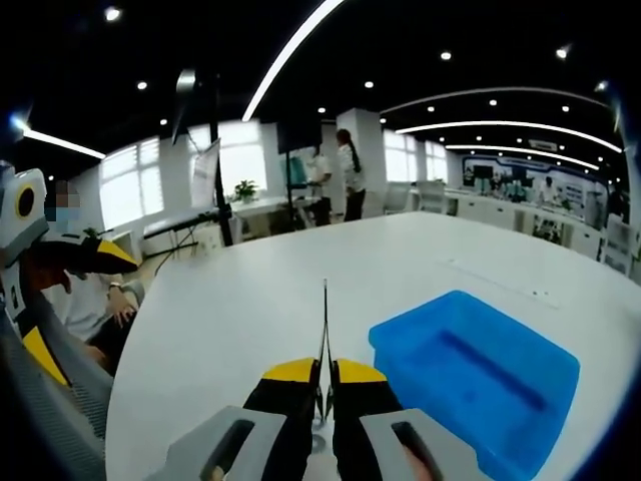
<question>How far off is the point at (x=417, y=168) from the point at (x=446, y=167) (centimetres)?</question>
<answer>Looks like 101.8 centimetres.</answer>
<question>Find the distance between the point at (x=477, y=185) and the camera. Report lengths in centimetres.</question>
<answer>I'd estimate 388.9 centimetres.</answer>
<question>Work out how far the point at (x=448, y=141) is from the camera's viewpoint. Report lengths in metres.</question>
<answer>It's 4.576 metres away.</answer>
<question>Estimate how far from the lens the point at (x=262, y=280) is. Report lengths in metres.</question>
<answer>Estimated at 0.372 metres.</answer>
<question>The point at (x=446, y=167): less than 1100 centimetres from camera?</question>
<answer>Yep.</answer>
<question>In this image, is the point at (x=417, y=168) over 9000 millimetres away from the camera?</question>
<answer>Nope.</answer>
